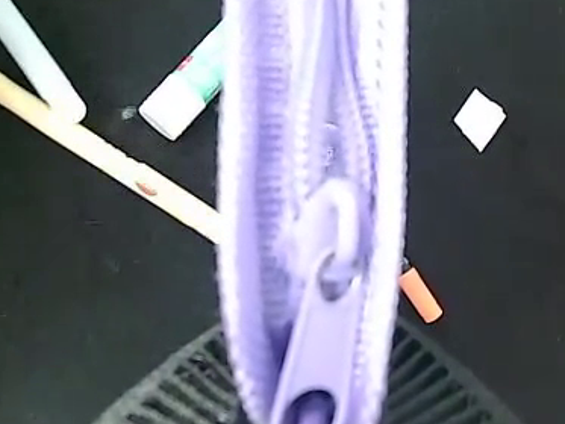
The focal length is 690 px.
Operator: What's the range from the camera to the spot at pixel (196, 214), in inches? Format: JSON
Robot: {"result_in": 12.0}
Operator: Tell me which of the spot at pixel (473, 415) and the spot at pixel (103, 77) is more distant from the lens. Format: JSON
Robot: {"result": "spot at pixel (103, 77)"}
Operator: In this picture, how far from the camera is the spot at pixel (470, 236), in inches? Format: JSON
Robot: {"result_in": 12.5}
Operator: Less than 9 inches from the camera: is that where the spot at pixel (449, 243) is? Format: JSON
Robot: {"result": false}
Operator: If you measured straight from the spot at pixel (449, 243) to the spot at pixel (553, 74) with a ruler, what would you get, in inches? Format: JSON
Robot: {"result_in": 4.1}
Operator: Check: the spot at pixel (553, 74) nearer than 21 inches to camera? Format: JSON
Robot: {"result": true}
